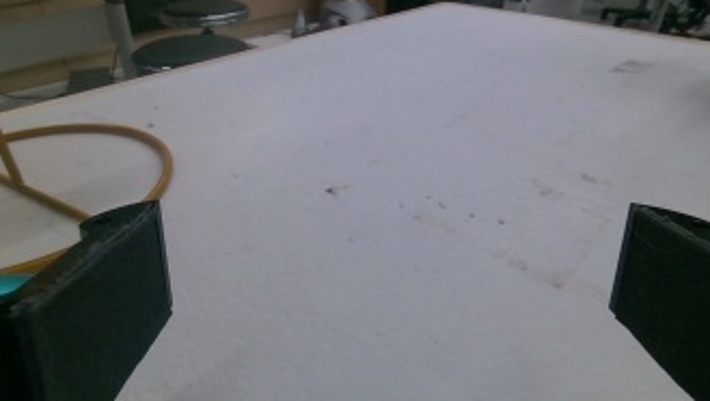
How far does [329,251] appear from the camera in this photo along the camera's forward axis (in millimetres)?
212

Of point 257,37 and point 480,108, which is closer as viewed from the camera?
point 480,108

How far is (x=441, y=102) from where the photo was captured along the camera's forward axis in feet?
1.195

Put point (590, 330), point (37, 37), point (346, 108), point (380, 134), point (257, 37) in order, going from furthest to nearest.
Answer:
1. point (257, 37)
2. point (37, 37)
3. point (346, 108)
4. point (380, 134)
5. point (590, 330)

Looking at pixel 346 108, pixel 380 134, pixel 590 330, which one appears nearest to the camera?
pixel 590 330

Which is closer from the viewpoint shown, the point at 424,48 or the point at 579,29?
the point at 424,48

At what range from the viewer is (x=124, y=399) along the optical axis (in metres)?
0.148

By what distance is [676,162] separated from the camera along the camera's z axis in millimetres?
285

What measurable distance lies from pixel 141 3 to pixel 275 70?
2192 millimetres

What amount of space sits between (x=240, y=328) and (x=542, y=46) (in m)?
0.456

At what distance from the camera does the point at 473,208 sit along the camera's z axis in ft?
0.793

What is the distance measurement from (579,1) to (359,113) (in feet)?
8.532

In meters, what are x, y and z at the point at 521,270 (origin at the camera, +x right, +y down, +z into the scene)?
(0.071, 0.030, 0.202)

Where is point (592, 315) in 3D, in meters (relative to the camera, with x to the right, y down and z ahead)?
(0.091, 0.044, 0.181)

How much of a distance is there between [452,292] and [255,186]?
12.4cm

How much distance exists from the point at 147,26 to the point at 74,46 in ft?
2.386

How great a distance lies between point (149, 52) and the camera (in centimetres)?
121.1

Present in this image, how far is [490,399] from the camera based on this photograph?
0.495 feet

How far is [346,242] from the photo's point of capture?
0.711 feet

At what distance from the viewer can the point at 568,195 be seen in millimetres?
253

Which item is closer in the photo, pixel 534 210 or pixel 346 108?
pixel 534 210

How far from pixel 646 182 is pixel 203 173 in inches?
9.88

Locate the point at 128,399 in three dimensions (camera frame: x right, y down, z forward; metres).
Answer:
(-0.073, 0.064, 0.148)
